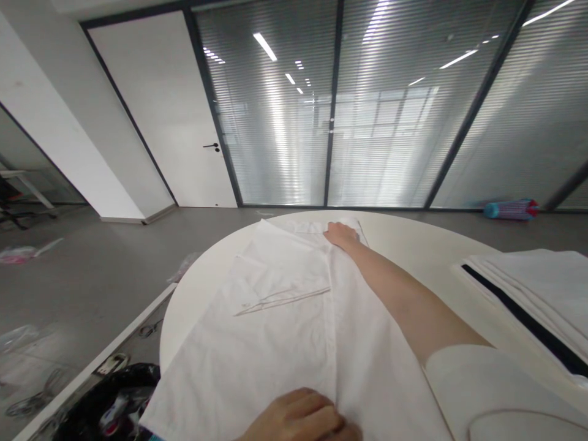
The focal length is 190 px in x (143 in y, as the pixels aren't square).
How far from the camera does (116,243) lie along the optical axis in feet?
6.362

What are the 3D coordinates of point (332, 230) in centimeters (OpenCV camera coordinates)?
(11.1, 3.9, 56.8)

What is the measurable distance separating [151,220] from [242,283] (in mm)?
2528

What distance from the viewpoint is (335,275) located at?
0.432m

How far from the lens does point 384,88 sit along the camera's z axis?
18.906ft

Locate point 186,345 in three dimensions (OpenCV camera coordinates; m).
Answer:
(-0.182, 0.278, 0.315)

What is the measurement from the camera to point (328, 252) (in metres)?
0.516

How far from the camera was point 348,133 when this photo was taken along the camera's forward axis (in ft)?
19.171

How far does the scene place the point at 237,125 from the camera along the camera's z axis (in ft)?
7.545

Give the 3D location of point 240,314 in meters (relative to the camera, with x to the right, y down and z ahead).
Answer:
(-0.102, 0.239, 0.366)

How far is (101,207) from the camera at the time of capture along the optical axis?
7.676 ft

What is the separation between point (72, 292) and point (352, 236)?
1.962 meters

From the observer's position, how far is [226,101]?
178.9 cm

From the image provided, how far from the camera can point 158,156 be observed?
2.179 m
